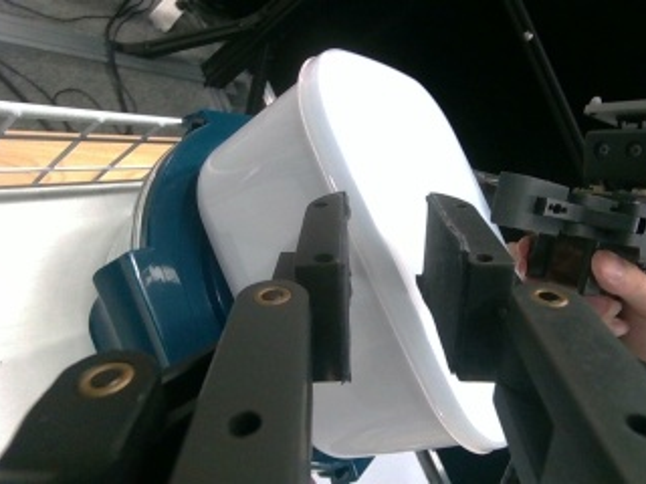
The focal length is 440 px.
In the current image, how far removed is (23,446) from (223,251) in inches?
3.94

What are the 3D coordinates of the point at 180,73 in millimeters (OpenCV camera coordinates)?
(-511, -610, 1625)

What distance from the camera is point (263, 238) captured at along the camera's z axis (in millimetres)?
138

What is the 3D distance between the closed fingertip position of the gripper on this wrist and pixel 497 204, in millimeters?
97

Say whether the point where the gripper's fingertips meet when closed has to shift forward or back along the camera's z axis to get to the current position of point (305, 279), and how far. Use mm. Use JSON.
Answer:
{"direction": "back", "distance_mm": 31}

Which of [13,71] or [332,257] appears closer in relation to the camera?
[332,257]

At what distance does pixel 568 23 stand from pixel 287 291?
127.0cm

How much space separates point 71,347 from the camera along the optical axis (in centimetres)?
17.3

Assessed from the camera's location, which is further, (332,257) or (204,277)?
(204,277)

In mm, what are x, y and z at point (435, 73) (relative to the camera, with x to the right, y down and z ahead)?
(329, -493, 1256)

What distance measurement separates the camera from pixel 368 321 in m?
0.122

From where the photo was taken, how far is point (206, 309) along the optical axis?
0.141 m

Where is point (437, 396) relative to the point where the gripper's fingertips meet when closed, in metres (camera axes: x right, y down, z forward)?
(0.013, 0.041, 0.009)

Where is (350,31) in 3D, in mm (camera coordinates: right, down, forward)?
(88, -664, 1371)

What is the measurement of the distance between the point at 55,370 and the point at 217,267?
7.3cm

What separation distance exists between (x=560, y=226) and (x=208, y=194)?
0.158 meters

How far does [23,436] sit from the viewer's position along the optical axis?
51mm

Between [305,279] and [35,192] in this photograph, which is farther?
[35,192]

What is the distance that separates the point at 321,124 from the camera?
125 millimetres

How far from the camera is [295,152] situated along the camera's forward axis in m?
0.129

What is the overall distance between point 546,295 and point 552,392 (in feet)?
0.070

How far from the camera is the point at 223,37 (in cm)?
136.1

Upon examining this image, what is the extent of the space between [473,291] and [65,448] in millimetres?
63

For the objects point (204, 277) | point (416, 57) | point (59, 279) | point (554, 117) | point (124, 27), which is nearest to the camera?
point (204, 277)

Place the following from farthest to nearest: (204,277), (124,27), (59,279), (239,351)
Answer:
(124,27)
(59,279)
(204,277)
(239,351)

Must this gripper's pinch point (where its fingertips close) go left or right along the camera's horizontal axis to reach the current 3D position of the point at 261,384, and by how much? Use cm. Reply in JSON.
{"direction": "left", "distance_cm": 2.6}

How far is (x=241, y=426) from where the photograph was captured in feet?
0.171
